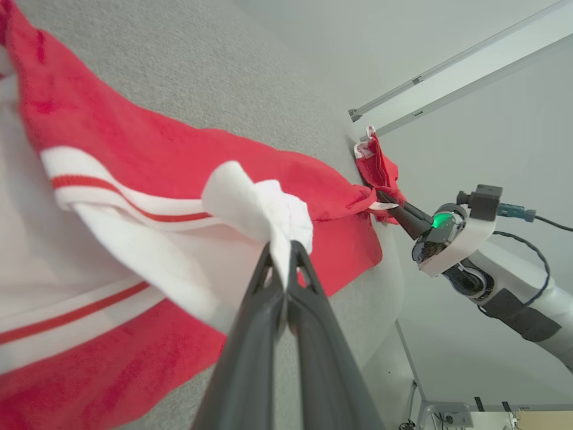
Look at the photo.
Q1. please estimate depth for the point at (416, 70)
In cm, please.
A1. 108.7 centimeters

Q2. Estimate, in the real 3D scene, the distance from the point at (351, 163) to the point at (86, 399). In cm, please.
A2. 44.9 centimeters

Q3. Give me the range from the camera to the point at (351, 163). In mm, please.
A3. 494 millimeters

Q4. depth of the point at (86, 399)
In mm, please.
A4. 120 millimeters

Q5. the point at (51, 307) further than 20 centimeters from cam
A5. No

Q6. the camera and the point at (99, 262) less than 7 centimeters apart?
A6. No

